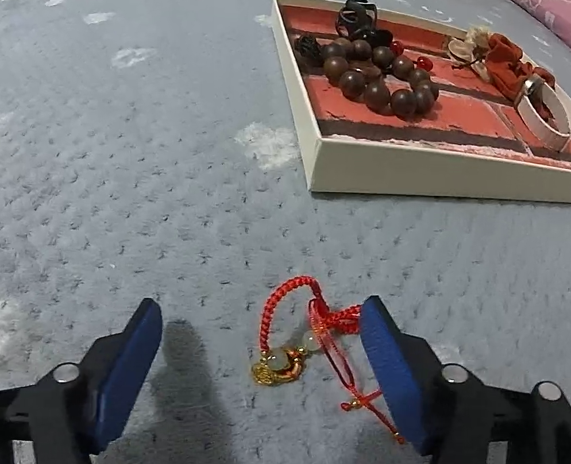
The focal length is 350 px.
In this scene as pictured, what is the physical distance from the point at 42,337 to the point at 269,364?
9.0cm

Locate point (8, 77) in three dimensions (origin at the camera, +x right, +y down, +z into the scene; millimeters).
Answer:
(-240, -134, 218)

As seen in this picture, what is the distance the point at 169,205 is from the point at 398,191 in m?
0.12

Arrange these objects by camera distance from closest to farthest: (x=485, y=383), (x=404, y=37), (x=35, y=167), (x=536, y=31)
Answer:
(x=485, y=383) → (x=35, y=167) → (x=404, y=37) → (x=536, y=31)

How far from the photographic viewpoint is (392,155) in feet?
0.54

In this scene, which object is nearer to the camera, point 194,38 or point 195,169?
point 195,169

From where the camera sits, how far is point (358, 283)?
0.501ft

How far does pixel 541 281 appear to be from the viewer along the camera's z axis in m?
0.17

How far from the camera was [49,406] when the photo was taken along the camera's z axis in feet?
0.18

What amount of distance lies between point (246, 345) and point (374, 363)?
50 mm

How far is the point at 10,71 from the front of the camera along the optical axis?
22.3 cm

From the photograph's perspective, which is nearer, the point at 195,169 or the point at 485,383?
the point at 485,383

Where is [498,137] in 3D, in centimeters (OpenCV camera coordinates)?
(17.9, -7.5, 24.9)

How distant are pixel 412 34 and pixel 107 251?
368 mm

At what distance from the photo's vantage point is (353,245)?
6.49 inches

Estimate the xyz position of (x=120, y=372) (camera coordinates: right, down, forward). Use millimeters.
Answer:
(-39, 34, 74)

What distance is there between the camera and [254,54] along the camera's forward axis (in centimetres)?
27.1

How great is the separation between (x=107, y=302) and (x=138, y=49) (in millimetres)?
235

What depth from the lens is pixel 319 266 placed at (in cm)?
15.6

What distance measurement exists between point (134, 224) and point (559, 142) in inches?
13.68

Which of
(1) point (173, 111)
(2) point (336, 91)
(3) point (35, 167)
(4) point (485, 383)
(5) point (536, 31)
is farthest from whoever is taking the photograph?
(5) point (536, 31)

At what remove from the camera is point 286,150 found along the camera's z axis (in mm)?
199

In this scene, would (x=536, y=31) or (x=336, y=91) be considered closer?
(x=336, y=91)
